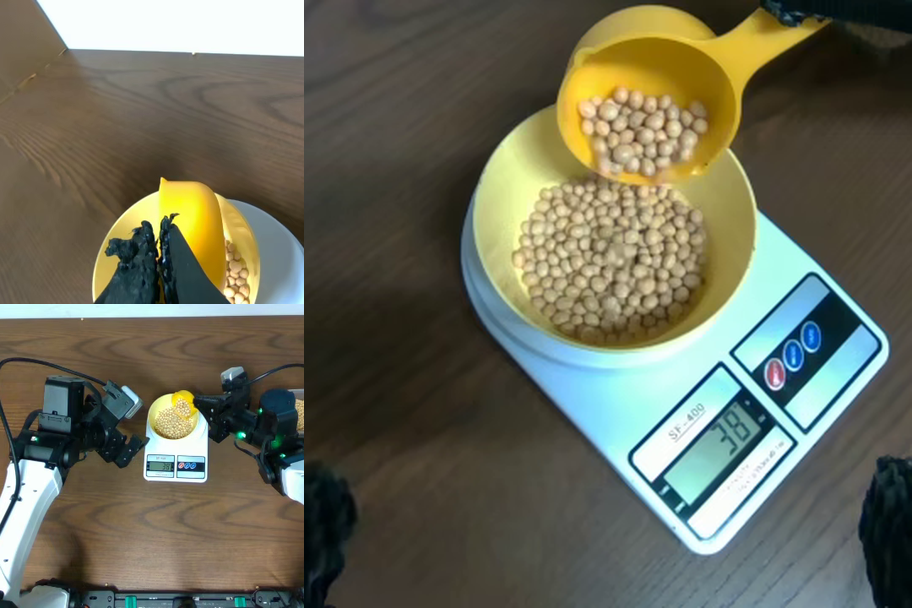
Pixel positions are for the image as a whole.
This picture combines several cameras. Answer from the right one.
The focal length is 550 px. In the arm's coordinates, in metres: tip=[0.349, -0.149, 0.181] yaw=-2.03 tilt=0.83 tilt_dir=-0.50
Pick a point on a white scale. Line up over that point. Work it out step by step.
White scale: at (625, 408)
Spot straight below the gripper: (592, 512)
Offset right in the image: about 0.015 m
Offset up in the image: about 0.048 m
Image right, in the arm's axes = (cos(yaw), sin(yaw)) = (cos(-2.03), sin(-2.03)) = (-0.443, -0.896)
Image up, in the arm's axes = (-sin(yaw), cos(yaw)) = (0.896, -0.443)
Move = offset right * image right + offset up * image up = 0.015 * (-0.443, -0.896) + 0.048 * (0.896, -0.443) = (0.036, -0.035) m
Target = tip + move = (0.349, -0.149) + (0.036, -0.035) = (0.385, -0.184) m
Distance to move = sqrt(0.036^2 + (-0.035)^2) = 0.050 m
Lined up before moving (within 0.02 m)? 0.050 >= 0.02, so no
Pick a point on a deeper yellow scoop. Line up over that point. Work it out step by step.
Deeper yellow scoop: at (642, 49)
Spot straight below the gripper: (592, 512)
Offset right in the image: about 0.012 m
Offset up in the image: about 0.143 m
Image right, in the arm's axes = (cos(yaw), sin(yaw)) = (cos(-2.03), sin(-2.03)) = (-0.443, -0.896)
Image up, in the arm's axes = (-sin(yaw), cos(yaw)) = (0.896, -0.443)
Move = offset right * image right + offset up * image up = 0.012 * (-0.443, -0.896) + 0.143 * (0.896, -0.443) = (0.123, -0.074) m
Target = tip + move = (0.349, -0.149) + (0.123, -0.074) = (0.472, -0.223) m
Distance to move = sqrt(0.123^2 + (-0.074)^2) = 0.144 m
Lined up before moving (within 0.02 m)? 0.144 >= 0.02, so no
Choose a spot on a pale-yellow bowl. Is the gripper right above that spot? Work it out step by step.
Pale-yellow bowl: at (497, 237)
Spot straight below the gripper: (592, 512)
Offset right in the image: about -0.046 m
Offset up in the image: about 0.116 m
Image right, in the arm's axes = (cos(yaw), sin(yaw)) = (cos(-2.03), sin(-2.03)) = (-0.443, -0.896)
Image up, in the arm's axes = (-sin(yaw), cos(yaw)) = (0.896, -0.443)
Move = offset right * image right + offset up * image up = -0.046 * (-0.443, -0.896) + 0.116 * (0.896, -0.443) = (0.124, -0.010) m
Target = tip + move = (0.349, -0.149) + (0.124, -0.010) = (0.473, -0.159) m
Distance to move = sqrt(0.124^2 + (-0.010)^2) = 0.124 m
Lined up (within 0.02 m)? 0.124 >= 0.02, so no
